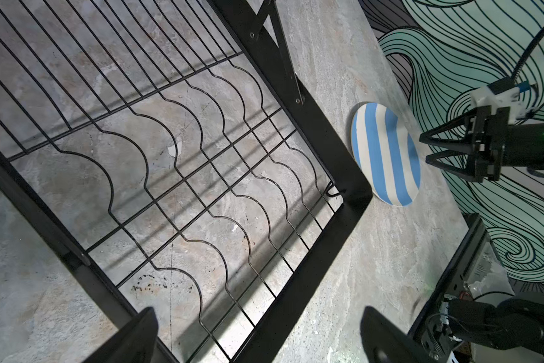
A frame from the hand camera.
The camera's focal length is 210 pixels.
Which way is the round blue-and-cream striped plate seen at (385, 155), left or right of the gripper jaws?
right

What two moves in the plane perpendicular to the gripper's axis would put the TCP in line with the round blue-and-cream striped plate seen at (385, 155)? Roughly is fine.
right by 26 cm, down by 4 cm

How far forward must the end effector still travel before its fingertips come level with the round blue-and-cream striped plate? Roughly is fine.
35 cm

